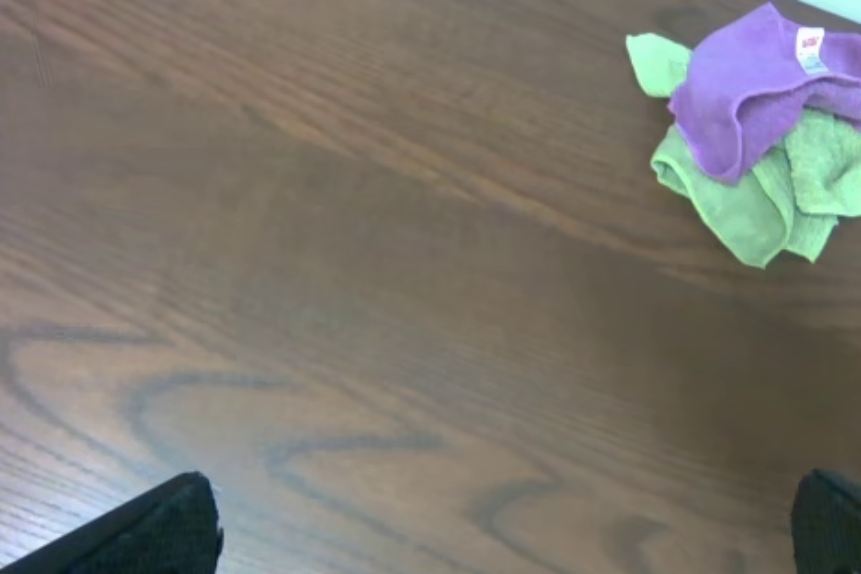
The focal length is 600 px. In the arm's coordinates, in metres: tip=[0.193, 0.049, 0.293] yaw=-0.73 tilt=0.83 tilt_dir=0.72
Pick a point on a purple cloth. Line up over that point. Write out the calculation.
Purple cloth: at (748, 88)
Going straight down, the gripper lands at: (435, 538)
Error right in the image: about 0.209 m
Error up in the image: about 0.303 m
Image right, in the arm's axes = (cos(yaw), sin(yaw)) = (cos(-0.73), sin(-0.73)) = (0.745, -0.667)
Image up, in the arm's axes = (-sin(yaw), cos(yaw)) = (0.667, 0.745)
Move = error right * image right + error up * image up = 0.209 * (0.745, -0.667) + 0.303 * (0.667, 0.745) = (0.358, 0.086) m
New position = tip + move = (0.193, 0.049) + (0.358, 0.086) = (0.551, 0.135) m
Distance to move = sqrt(0.358^2 + 0.086^2) = 0.368 m
Lined up before the move (within 0.02 m)? 0.368 >= 0.02, so no
